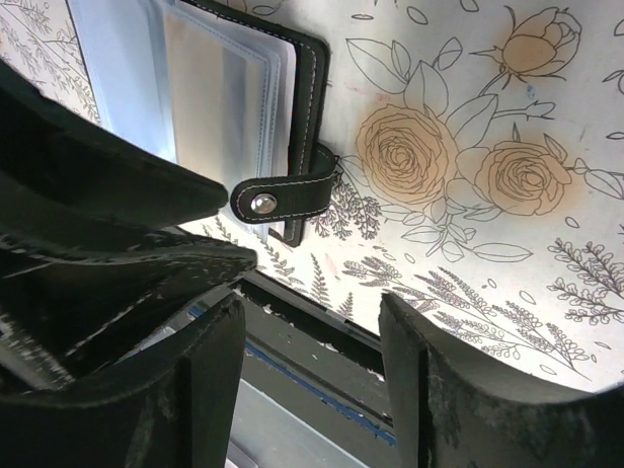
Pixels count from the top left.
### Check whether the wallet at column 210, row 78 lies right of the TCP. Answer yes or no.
No.

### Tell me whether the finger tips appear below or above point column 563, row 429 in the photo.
In the photo, the finger tips are above point column 563, row 429.

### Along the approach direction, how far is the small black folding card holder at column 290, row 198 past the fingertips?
Close to 1.6 in.

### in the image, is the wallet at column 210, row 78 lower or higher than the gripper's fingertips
The wallet at column 210, row 78 is higher in the image.

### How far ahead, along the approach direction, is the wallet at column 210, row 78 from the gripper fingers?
About 3.5 in.

